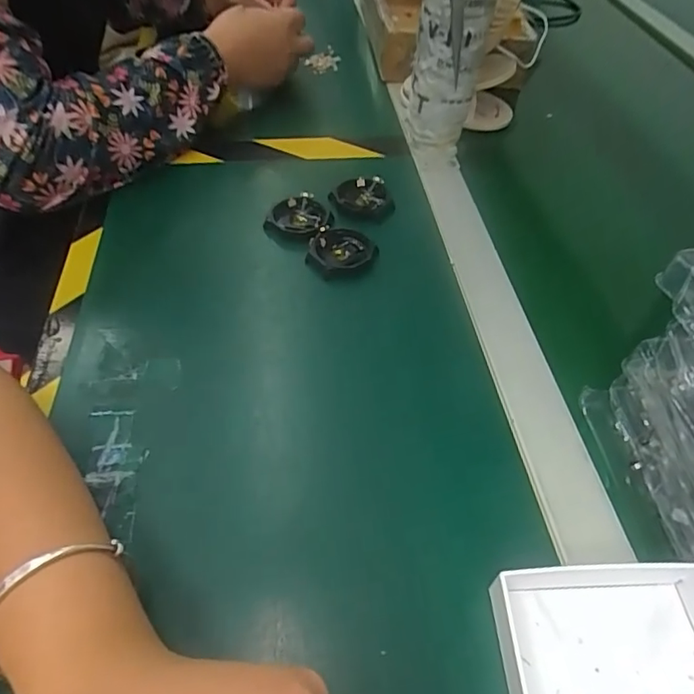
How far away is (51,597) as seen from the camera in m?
0.191

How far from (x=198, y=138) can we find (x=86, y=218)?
12.9 centimetres

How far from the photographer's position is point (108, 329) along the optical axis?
362 mm

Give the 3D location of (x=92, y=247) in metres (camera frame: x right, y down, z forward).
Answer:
(-0.212, -0.083, 0.436)

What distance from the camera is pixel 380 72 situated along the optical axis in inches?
25.04

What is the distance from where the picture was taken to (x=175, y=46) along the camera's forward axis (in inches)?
18.84

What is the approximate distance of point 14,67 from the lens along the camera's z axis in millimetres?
387

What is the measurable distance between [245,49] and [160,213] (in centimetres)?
22.2

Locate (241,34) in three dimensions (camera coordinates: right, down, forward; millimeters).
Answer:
(-106, -312, 523)

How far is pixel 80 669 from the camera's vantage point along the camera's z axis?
17.0 centimetres

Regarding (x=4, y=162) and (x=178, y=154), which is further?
(x=178, y=154)

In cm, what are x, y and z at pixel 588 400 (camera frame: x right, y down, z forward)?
(16.3, 3.6, 35.4)

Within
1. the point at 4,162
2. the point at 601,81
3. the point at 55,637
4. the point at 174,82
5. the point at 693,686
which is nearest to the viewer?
the point at 55,637

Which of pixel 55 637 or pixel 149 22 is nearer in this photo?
pixel 55 637

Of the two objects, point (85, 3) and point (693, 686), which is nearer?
point (693, 686)

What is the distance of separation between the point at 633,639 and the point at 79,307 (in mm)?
391

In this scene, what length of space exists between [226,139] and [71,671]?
47.2cm

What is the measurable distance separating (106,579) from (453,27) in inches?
17.63

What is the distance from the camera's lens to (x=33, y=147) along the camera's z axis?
404mm

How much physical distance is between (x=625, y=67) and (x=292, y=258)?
0.852 meters

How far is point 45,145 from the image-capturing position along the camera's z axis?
407 millimetres

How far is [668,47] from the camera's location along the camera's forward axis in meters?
0.924

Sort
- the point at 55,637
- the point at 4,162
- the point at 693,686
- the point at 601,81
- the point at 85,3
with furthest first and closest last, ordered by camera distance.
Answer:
the point at 601,81
the point at 85,3
the point at 4,162
the point at 693,686
the point at 55,637
